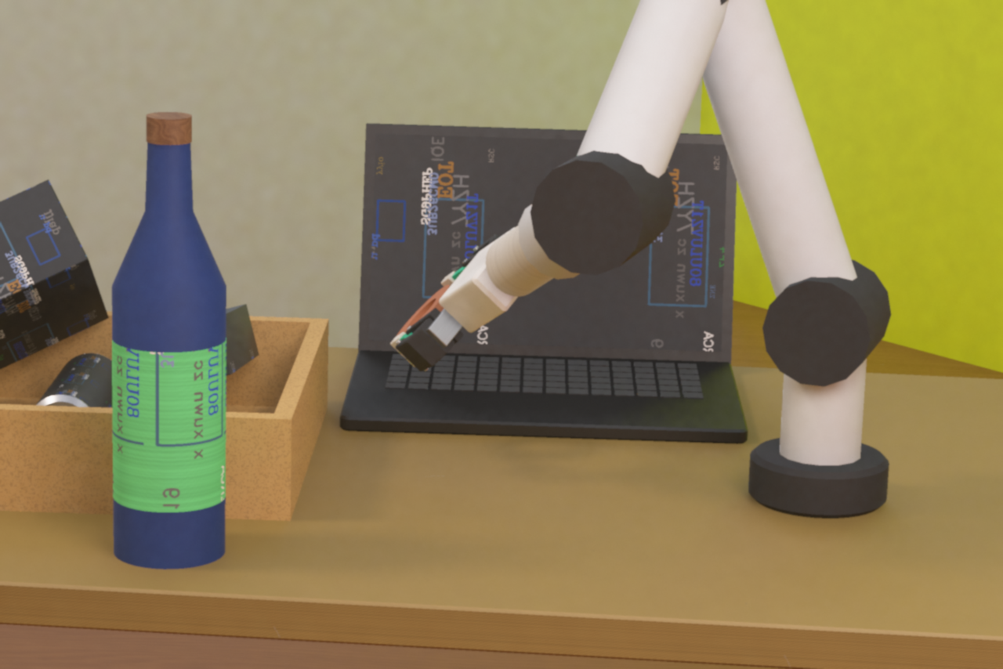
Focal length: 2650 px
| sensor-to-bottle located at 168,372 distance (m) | 1.7 |
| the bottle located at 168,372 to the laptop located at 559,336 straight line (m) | 0.6 |
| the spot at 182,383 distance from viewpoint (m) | 1.7 |
